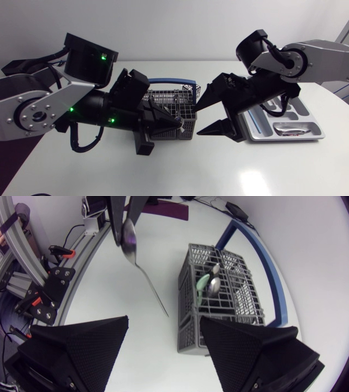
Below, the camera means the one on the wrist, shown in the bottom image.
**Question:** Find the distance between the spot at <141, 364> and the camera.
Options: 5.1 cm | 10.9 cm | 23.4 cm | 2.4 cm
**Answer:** 23.4 cm

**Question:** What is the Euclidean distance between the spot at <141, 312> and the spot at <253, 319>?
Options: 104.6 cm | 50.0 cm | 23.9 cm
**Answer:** 23.9 cm

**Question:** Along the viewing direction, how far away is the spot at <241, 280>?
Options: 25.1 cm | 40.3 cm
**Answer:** 25.1 cm

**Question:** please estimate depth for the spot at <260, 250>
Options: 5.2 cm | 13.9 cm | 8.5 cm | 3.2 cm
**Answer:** 13.9 cm

